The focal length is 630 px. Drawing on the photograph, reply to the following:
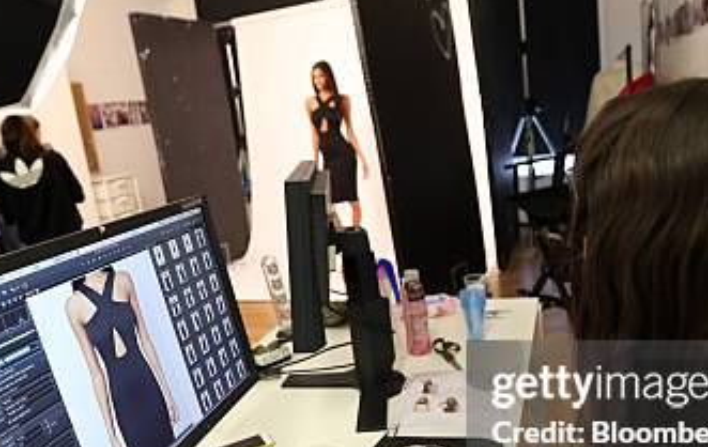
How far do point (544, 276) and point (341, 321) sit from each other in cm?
199

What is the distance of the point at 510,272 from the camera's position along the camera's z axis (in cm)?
445

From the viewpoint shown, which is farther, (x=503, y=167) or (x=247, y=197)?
(x=247, y=197)

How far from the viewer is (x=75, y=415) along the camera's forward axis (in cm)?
71

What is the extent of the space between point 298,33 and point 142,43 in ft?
4.35

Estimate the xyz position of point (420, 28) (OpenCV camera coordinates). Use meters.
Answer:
(0.31, -0.90, 3.01)

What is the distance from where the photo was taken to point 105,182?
527cm

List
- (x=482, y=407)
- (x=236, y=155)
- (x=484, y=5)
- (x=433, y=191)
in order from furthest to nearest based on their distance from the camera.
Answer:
(x=236, y=155) → (x=484, y=5) → (x=433, y=191) → (x=482, y=407)

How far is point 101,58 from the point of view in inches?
226

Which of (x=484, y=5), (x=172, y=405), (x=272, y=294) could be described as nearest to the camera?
(x=172, y=405)

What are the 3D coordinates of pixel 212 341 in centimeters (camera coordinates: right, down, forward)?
(-23, 20, 102)

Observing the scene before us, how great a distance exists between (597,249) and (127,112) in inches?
236

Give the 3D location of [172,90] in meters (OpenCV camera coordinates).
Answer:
(-1.44, -1.04, 5.05)

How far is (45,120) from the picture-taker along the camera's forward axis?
4.60 m

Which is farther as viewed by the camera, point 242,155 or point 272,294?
point 242,155

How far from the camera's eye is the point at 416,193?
2.80 metres

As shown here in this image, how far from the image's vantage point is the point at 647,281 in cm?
60

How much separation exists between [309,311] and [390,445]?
0.33 metres

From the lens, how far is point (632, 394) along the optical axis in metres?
0.67

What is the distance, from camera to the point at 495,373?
51.9 inches

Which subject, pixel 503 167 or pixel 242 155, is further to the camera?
pixel 242 155

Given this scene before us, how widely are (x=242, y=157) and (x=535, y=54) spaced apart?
2.75m

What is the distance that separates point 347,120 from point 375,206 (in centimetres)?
60
